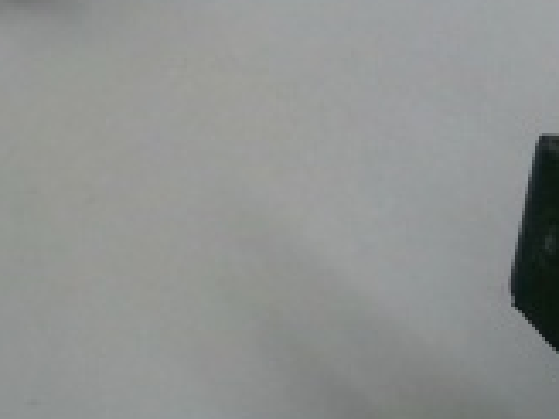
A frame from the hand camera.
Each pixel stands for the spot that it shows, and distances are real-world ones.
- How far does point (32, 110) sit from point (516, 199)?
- 14.8 cm.
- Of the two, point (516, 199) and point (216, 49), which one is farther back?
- Point (216, 49).
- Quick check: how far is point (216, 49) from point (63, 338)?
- 10.6 cm.
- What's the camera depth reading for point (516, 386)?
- 15.9 cm.
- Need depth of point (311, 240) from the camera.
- 18.8 cm.
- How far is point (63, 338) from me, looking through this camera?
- 18.2 cm.
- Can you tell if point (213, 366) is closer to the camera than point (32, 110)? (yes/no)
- Yes.
